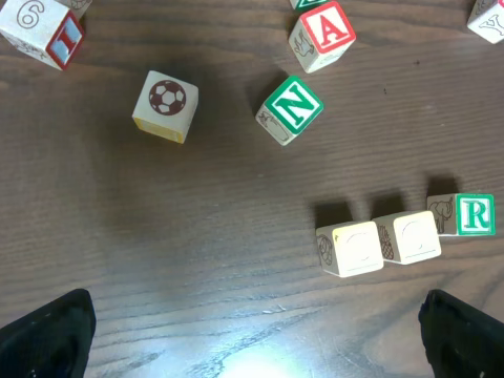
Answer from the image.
Prompt: By how much, and which way, is the cube seen at [322, 36] off to the side of the gripper, in m?
Response: About 0.044 m right, I think.

Prompt: Identify whether the end effector should move up or down in the wrist image to point at the cube seen at [322, 36].
Response: Up, toward the cube seen at [322, 36].

Prompt: Tell me the distance from the camera to the cube seen at [322, 36]. Measure in m.
Response: Estimated at 0.219 m.

